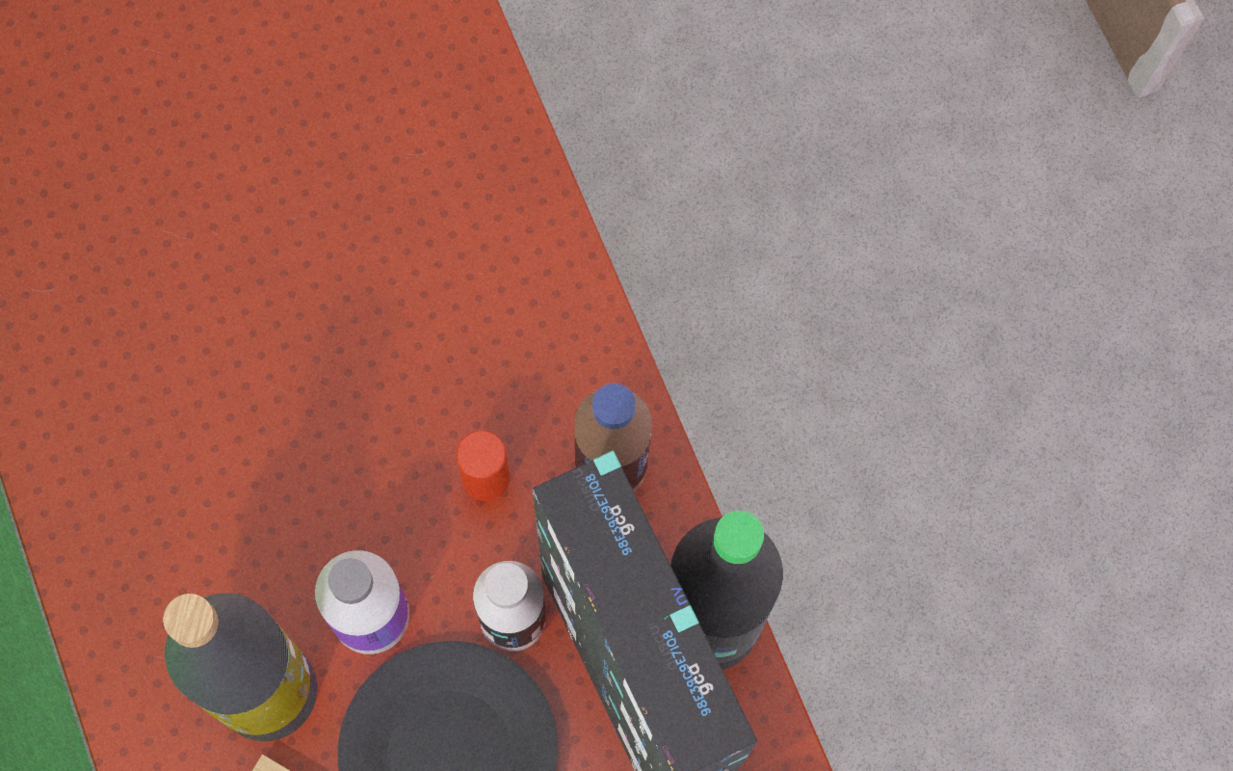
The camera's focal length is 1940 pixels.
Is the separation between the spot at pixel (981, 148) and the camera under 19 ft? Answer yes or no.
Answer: yes
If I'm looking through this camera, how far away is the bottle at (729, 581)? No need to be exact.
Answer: The bottle at (729, 581) sits about 4 ft away.
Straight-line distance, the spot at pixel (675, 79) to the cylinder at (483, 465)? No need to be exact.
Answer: ~4 ft
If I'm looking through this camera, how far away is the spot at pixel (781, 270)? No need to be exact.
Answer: Somewhere near 8 ft.
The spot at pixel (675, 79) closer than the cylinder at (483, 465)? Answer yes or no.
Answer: no
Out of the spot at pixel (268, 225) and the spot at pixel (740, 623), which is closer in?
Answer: It looks like the spot at pixel (740, 623) is nearer.
